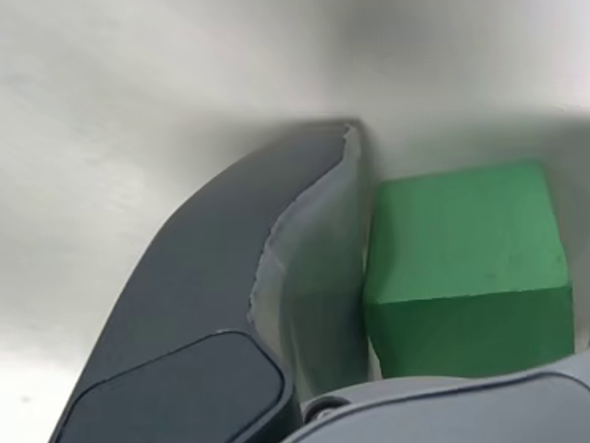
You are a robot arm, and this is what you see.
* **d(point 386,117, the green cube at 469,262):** 1.6 inches.
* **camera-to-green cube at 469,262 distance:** 4.5 inches.
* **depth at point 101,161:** 6.3 inches.
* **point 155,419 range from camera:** 2.8 inches.
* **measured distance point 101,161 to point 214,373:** 3.9 inches.
